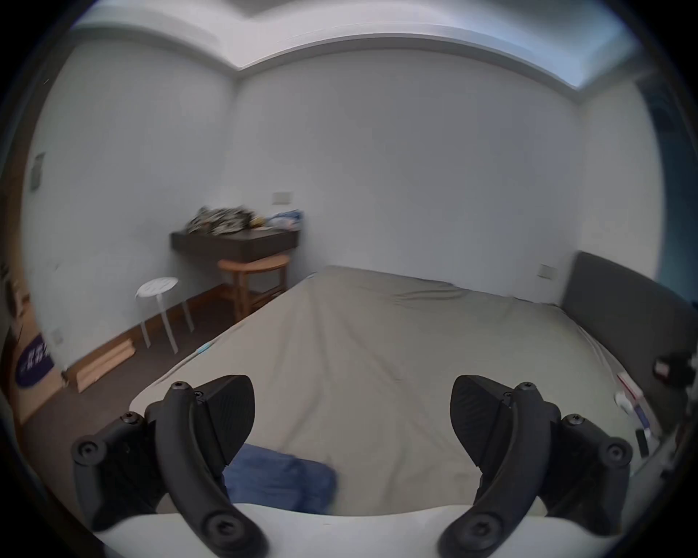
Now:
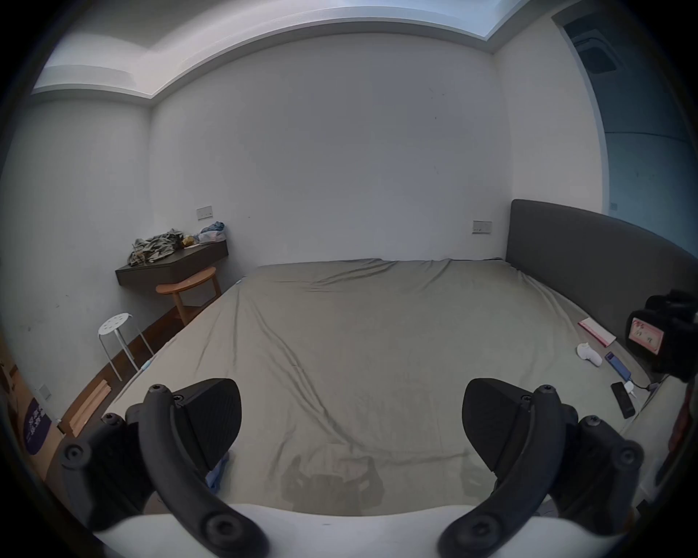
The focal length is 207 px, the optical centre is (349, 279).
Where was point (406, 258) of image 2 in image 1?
[475, 288]
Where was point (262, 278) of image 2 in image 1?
[336, 278]
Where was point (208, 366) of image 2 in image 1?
[293, 365]
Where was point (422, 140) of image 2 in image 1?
[511, 177]
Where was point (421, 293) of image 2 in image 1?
[496, 326]
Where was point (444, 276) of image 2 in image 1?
[511, 313]
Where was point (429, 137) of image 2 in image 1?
[516, 175]
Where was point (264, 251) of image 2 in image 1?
[337, 251]
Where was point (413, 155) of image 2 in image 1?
[500, 190]
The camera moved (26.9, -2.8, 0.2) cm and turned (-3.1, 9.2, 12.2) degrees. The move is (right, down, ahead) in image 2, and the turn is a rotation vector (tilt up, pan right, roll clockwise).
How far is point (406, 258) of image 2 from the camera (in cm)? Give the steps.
In image 1: (475, 288)
Lens distortion: too large to triangulate
Depth by eye ≈ 147.6 cm
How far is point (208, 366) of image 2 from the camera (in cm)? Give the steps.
In image 1: (293, 365)
Lens distortion: too large to triangulate
Depth by eye ≈ 55.2 cm
